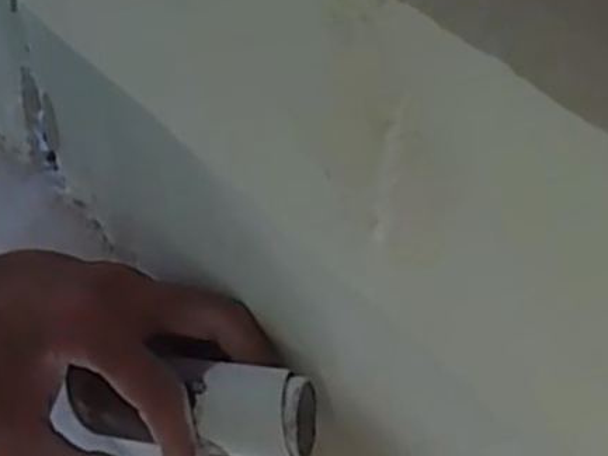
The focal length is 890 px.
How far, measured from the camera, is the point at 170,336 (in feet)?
1.138

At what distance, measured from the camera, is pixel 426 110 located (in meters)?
0.138

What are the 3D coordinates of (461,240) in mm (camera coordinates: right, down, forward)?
(27, 2, 150)

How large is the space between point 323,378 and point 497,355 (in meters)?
0.182

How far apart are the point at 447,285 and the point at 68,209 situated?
30.7 cm

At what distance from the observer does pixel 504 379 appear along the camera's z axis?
0.169m

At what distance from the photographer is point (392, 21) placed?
0.434 ft

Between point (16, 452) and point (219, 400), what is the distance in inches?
3.32

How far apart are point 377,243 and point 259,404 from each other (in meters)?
0.178

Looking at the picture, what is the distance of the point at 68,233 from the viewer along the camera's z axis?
0.428 m

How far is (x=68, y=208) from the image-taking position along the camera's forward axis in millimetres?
432

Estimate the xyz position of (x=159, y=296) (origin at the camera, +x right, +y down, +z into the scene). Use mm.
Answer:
(-58, 27, 352)

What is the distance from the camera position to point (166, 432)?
0.330 m

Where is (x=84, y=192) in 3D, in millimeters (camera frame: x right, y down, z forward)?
(-100, -16, 403)

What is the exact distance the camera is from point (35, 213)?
16.94 inches

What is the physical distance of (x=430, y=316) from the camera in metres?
0.174
